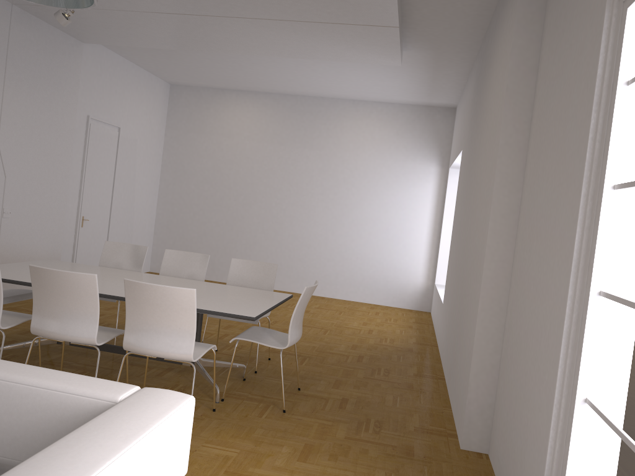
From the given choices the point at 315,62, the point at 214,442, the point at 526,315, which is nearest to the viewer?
the point at 526,315

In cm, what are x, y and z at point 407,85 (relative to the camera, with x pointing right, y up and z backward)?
(133, 210, -819)

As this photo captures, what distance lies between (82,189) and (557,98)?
672 centimetres

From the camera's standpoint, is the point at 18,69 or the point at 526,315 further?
the point at 18,69

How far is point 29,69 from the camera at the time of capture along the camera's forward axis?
6.32 metres

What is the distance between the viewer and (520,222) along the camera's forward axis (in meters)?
3.56

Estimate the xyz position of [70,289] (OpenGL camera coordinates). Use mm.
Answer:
(-1565, -397, -3482)

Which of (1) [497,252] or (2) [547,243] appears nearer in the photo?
(2) [547,243]

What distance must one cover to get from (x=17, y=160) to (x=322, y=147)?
4.93 m

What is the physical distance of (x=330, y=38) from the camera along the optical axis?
5.83 m

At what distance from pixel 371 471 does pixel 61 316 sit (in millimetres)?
2169

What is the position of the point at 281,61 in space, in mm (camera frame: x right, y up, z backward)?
(-506, 2300, -7669)

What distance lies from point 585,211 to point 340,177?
7.53 meters

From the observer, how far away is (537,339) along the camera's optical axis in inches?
109

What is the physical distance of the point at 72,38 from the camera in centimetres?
702

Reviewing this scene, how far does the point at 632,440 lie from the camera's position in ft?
5.49

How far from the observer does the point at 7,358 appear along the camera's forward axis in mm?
4458

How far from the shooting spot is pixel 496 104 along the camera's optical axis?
4.07m

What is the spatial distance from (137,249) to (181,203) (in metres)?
4.65

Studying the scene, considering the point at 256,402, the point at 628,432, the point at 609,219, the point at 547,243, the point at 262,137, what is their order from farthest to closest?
the point at 262,137 > the point at 256,402 > the point at 547,243 > the point at 609,219 > the point at 628,432

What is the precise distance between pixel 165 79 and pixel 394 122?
4110mm

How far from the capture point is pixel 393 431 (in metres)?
3.88

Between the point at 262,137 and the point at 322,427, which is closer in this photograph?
the point at 322,427
